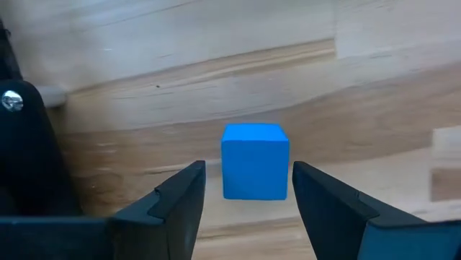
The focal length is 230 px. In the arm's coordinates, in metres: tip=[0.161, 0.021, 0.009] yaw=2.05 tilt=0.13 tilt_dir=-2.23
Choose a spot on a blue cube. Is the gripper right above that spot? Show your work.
Blue cube: at (253, 160)
Going straight down, the gripper lands at: (253, 172)
Gap right in the picture ≈ 0.001 m
Gap up in the picture ≈ 0.008 m
Picture right, in the arm's axes = (cos(yaw), sin(yaw)) = (cos(2.05), sin(2.05)) = (-0.461, 0.887)
Picture up, in the arm's axes = (-sin(yaw), cos(yaw)) = (-0.887, -0.461)
Move = gap right · picture right + gap up · picture up = 0.001 · (-0.461, 0.887) + 0.008 · (-0.887, -0.461) = (-0.008, -0.003) m
Target = tip + move = (0.161, 0.021) + (-0.008, -0.003) = (0.153, 0.018) m
Length of the move = √((-0.008)² + (-0.003)²) = 0.009 m
Lined up (within 0.02 m)? 0.009 < 0.02, so yes
